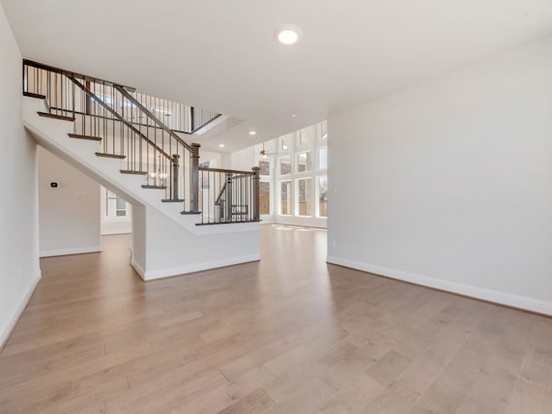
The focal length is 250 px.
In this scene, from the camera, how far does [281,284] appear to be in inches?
143

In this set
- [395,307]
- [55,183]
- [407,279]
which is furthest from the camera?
[55,183]

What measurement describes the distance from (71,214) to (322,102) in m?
6.00

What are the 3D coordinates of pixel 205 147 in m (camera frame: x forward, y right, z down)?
(7.91, -2.14, -1.82)

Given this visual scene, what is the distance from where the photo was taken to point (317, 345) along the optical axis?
6.87 feet

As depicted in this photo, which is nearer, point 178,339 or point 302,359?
point 302,359

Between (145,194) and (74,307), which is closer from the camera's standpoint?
(74,307)

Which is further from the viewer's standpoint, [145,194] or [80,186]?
[80,186]

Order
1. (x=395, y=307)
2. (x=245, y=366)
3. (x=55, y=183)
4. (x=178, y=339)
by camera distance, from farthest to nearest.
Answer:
(x=55, y=183) → (x=395, y=307) → (x=178, y=339) → (x=245, y=366)

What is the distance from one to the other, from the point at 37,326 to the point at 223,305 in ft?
5.73

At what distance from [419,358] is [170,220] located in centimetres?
364

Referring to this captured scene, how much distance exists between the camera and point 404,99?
3.61 m

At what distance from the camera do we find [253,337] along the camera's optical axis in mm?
2259

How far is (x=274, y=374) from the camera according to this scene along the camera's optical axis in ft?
5.79

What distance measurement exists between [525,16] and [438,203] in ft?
6.57

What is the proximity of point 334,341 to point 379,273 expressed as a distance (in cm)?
214

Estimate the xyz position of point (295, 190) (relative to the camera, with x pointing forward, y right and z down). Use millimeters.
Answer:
(11750, 935, -782)

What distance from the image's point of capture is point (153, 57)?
3002 millimetres

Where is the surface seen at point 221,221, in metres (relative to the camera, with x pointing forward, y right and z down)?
(4.75, -0.99, 0.28)

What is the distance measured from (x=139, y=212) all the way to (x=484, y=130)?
5020 mm

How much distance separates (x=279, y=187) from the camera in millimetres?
12675

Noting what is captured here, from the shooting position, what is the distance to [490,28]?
2.32 metres

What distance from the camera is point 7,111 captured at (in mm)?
2477
